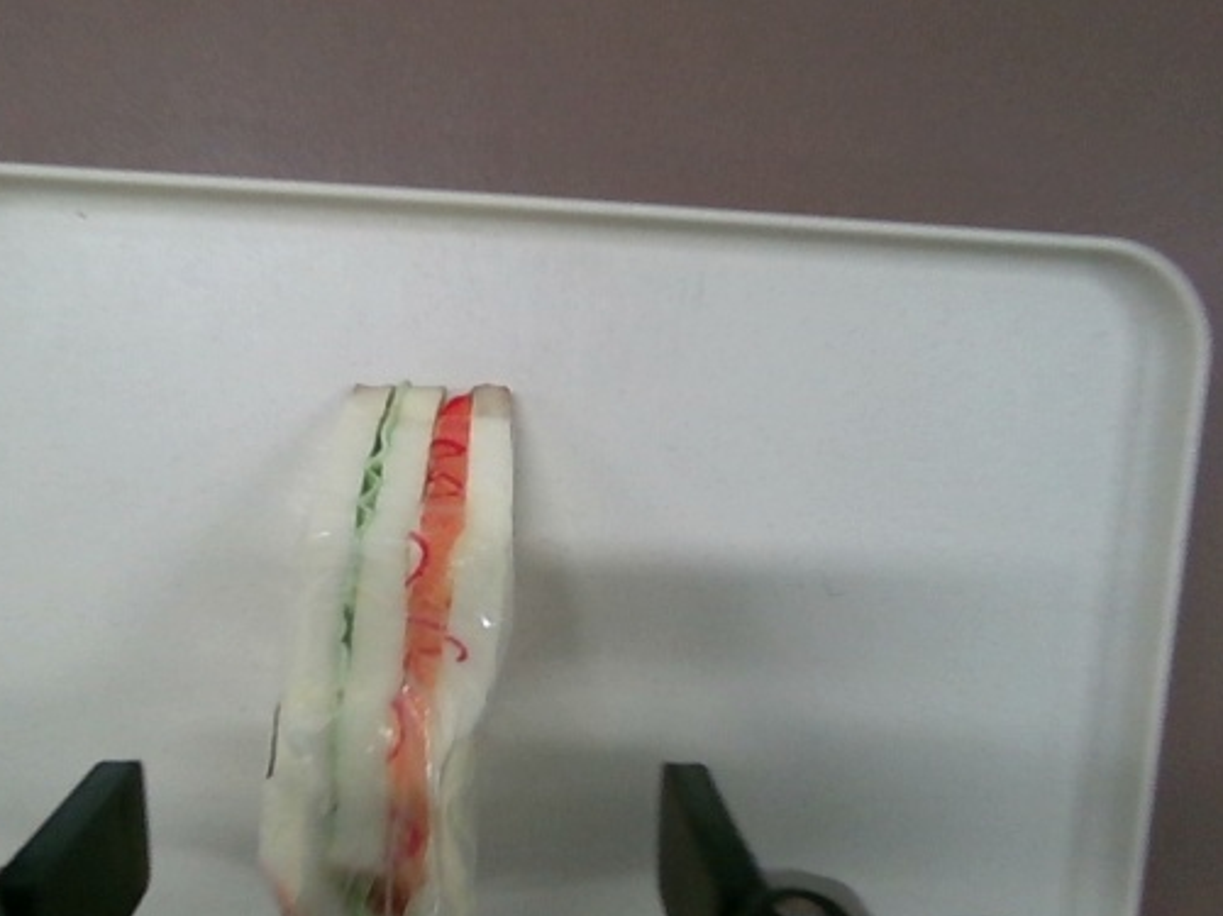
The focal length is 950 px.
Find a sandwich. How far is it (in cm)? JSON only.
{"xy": [401, 614], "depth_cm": 20.9}
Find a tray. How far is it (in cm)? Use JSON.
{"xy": [867, 489], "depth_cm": 28.2}
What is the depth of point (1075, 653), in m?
0.288
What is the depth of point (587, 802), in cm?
28.8
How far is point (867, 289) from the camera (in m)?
0.277
